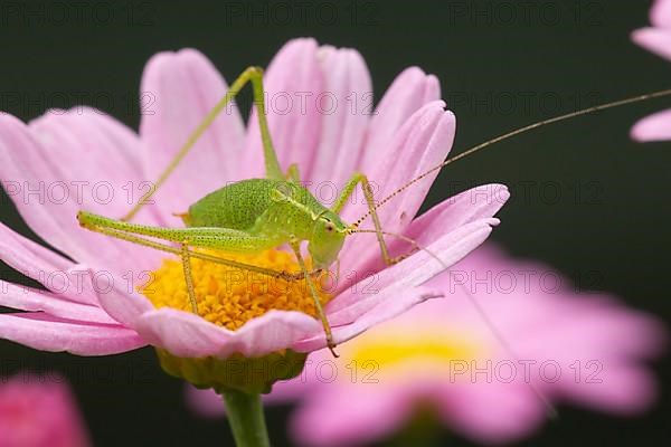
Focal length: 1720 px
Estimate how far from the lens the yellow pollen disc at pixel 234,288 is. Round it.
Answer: 15 cm
